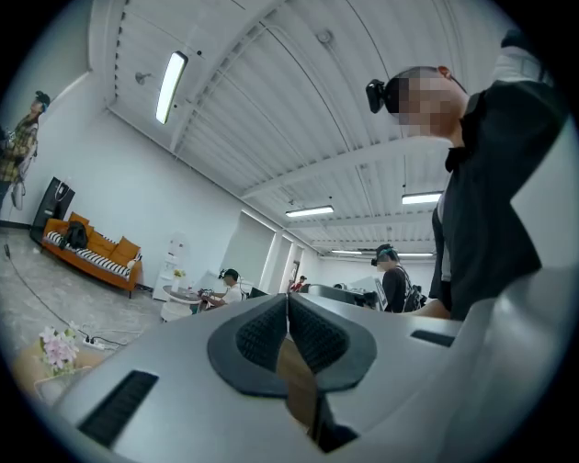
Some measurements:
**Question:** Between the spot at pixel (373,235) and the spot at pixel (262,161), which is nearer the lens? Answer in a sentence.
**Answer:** Between the spot at pixel (262,161) and the spot at pixel (373,235), the one that comes first in depth is the spot at pixel (262,161).

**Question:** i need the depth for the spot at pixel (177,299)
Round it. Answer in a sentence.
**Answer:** The camera is separated from the spot at pixel (177,299) by 5 feet.

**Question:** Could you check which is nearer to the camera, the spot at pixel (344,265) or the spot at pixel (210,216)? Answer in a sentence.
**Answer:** For the spot at pixel (344,265) versus the spot at pixel (210,216), closer to the camera is the spot at pixel (210,216).

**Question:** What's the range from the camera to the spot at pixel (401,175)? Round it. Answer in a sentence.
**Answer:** The depth at the spot at pixel (401,175) is 6 feet.

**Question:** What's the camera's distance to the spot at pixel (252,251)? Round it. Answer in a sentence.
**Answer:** The depth of the spot at pixel (252,251) is 13 feet.

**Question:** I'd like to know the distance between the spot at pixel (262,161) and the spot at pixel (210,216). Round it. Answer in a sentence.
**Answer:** In the real scene, the spot at pixel (262,161) and the spot at pixel (210,216) are separated by 6 feet, point to point.

